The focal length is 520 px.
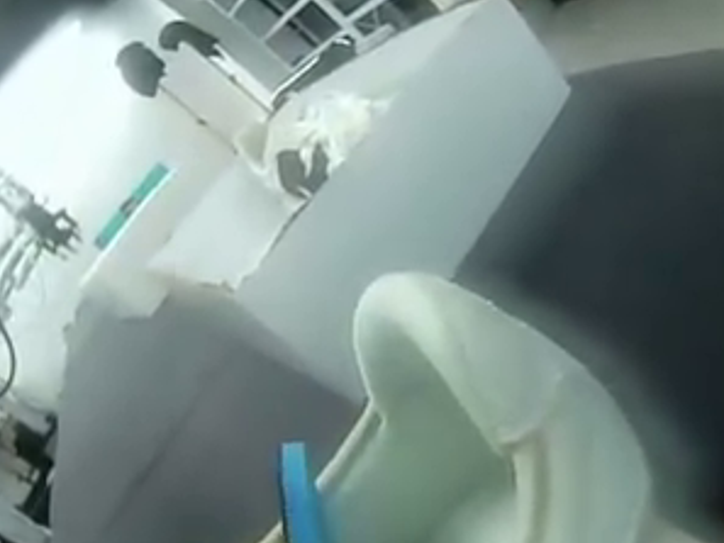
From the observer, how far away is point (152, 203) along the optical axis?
3.011 feet

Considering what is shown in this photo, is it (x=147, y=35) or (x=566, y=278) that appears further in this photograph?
(x=147, y=35)

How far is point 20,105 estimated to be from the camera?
3566 millimetres

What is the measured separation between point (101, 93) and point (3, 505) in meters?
3.51

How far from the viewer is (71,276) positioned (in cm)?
373.4

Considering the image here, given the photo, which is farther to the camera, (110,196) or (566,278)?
(110,196)

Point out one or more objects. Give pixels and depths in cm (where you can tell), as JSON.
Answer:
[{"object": "white shoe", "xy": [530, 493], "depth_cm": 8.7}, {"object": "insole", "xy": [303, 519]}]

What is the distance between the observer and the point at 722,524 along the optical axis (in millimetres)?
115

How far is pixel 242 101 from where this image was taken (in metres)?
4.41

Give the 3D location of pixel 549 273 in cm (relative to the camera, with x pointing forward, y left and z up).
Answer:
(25.1, -9.5, 0.2)

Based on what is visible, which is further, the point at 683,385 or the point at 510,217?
the point at 510,217

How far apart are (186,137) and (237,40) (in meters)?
1.10

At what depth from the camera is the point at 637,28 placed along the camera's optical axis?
79.10 inches

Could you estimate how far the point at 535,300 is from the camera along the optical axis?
245mm

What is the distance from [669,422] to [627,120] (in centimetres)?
21.2

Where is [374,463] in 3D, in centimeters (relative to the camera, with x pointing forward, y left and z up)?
(11.8, -0.3, -4.6)

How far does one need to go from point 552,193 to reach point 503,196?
0.131 ft

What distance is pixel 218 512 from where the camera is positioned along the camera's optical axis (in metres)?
0.31
